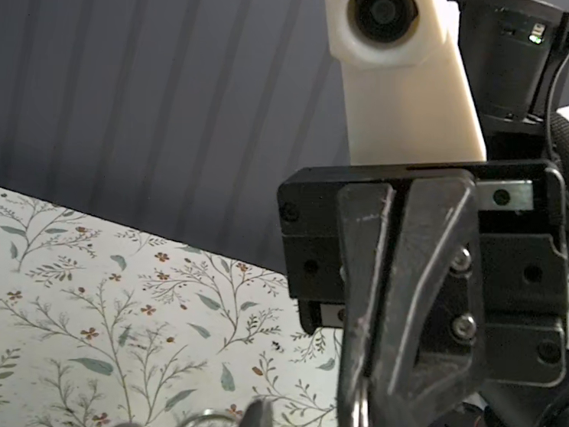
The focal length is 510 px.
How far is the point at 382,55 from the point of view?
0.160m

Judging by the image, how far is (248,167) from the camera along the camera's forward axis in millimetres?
673

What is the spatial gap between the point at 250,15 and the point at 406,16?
0.481m

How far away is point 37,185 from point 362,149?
59.0 centimetres

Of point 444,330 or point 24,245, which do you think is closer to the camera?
point 444,330

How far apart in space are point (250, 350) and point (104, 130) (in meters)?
0.318

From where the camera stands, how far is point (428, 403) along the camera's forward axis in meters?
0.149

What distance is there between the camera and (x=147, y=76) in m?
0.626

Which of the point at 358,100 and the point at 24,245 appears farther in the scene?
the point at 24,245

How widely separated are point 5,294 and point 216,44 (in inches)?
12.82

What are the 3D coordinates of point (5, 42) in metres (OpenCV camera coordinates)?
(-0.326, -0.191, 0.610)

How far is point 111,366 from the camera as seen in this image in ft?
1.495

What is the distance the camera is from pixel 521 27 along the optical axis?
21.4cm

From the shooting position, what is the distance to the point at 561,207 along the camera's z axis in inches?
6.72

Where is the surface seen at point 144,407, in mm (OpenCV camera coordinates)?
(-105, 135, 431)

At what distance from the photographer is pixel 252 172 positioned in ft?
2.215

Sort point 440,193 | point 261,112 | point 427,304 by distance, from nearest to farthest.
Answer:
point 427,304 → point 440,193 → point 261,112

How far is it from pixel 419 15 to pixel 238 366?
40.7 cm

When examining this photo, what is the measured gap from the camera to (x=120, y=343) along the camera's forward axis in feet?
1.576

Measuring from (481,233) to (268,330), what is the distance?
1.318 feet

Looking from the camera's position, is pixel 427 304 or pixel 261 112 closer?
pixel 427 304

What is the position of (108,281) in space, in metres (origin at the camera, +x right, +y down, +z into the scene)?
(-0.172, 0.059, 0.545)

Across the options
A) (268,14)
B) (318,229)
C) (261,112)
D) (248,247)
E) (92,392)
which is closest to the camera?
(318,229)
